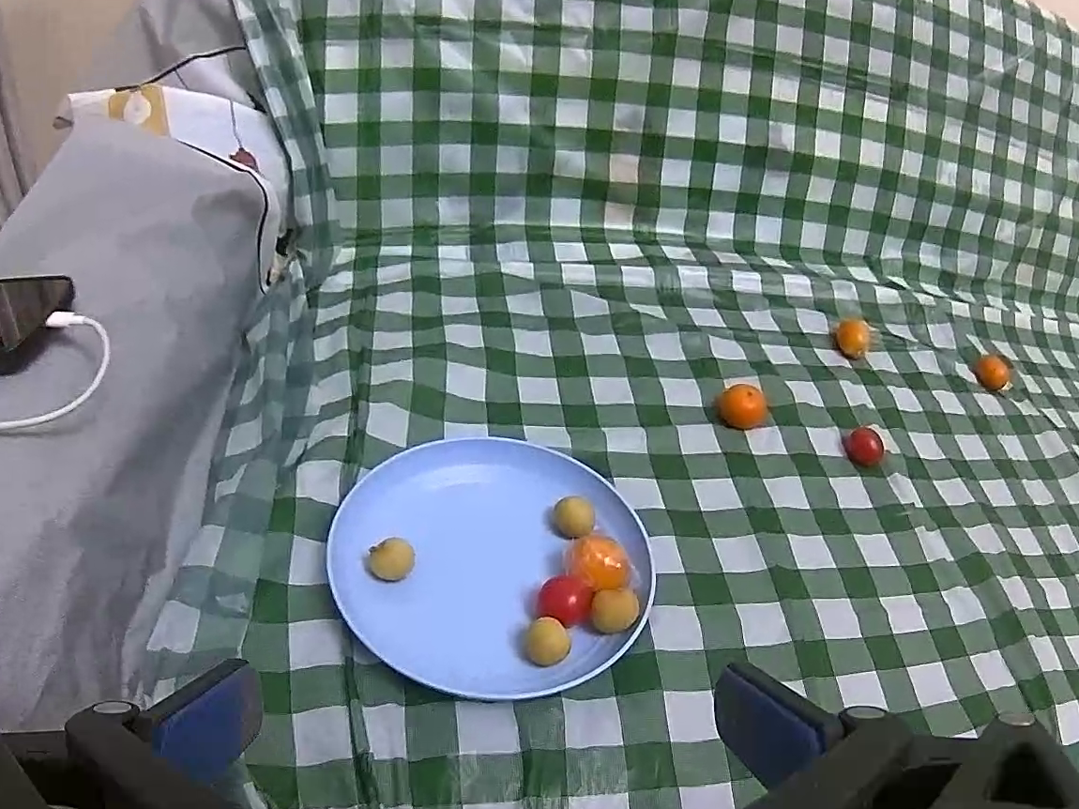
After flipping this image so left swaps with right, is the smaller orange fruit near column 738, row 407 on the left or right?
Left
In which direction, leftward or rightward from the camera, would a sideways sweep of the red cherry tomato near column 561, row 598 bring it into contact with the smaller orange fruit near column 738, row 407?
Rightward
